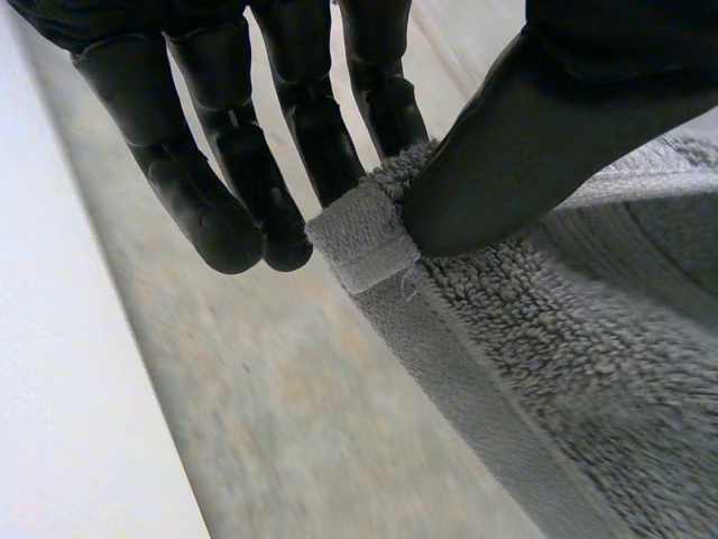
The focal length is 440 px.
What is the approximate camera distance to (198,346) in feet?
1.94

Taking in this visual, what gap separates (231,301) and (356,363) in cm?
18.8

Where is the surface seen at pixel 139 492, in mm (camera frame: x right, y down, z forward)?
(-262, 261, 519)

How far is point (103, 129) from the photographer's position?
0.65 metres

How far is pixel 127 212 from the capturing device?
2.067 feet

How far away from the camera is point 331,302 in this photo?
0.59m

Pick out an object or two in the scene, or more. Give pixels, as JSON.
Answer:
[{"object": "towel", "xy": [365, 236]}]

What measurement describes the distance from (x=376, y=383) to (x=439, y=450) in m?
0.11

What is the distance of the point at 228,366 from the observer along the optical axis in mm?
584

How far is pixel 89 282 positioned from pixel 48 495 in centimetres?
26.0

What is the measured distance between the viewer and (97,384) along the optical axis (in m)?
0.54

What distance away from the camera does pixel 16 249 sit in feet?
1.78

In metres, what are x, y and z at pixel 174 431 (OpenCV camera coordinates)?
(-0.243, 0.208, 0.574)

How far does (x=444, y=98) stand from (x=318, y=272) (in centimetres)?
32.7

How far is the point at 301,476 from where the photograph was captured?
55.5cm

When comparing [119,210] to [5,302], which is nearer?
[5,302]
